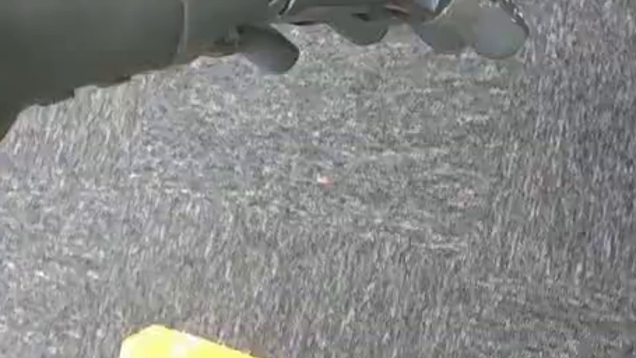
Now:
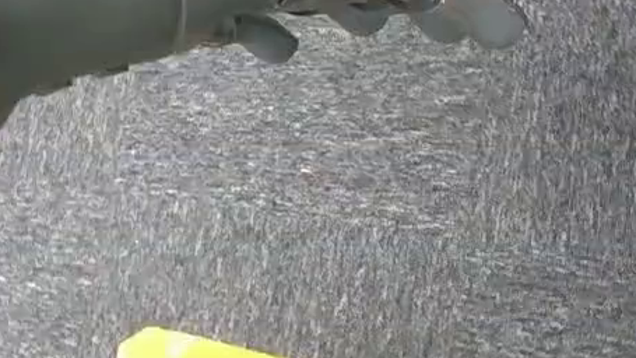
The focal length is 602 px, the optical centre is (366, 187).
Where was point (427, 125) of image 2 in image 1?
[447, 143]
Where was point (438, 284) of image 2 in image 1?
[448, 306]
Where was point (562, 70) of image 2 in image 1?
[588, 98]
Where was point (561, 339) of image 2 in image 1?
out of view
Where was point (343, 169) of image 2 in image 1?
[359, 182]
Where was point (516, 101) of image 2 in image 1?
[540, 126]
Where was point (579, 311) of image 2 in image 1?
[590, 344]
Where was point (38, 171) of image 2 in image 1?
[53, 160]
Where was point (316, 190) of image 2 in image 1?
[331, 201]
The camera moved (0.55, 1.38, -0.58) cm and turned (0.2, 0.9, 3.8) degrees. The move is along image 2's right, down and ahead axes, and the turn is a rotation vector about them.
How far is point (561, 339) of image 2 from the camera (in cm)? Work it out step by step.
Match in image 1: out of view, so can't triangulate
Estimated depth ≈ 45.2 cm
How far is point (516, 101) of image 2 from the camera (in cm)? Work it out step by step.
Match in image 1: (540, 126)
Lens distortion: small
Without the rotation = (540, 126) rotated by (-0.2, -0.9, -3.8) degrees = (525, 117)
Parallax in y = 117 - 101 = 16 px
Pixels from centre = 117 - 187 = -70 px
Depth = (focal length · move down - pixels from centre · move ahead) / parallax = (602 · 1.38 - (-70) · (-0.58)) / 16 = (830.76 - 40.6) / 16 = 790.16 / 16 = 49.4 cm
